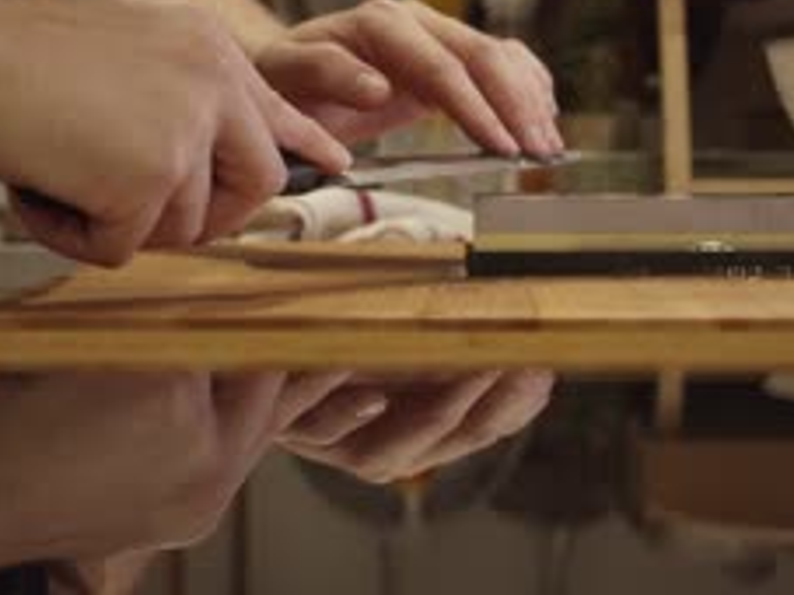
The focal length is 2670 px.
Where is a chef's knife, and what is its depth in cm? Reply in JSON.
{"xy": [410, 169], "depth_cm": 120.6}
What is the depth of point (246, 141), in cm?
106.9
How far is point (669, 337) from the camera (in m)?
1.021
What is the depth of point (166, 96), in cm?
103.9
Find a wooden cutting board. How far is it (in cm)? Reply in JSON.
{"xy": [487, 323], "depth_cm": 102.5}
